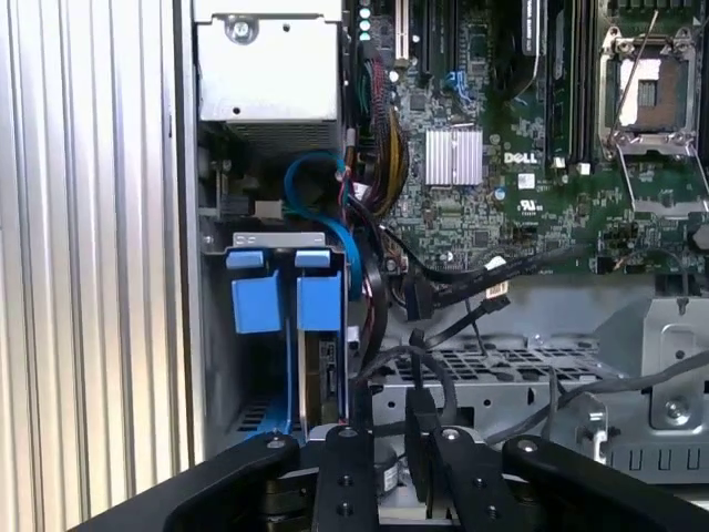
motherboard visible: yep
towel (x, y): not in this picture
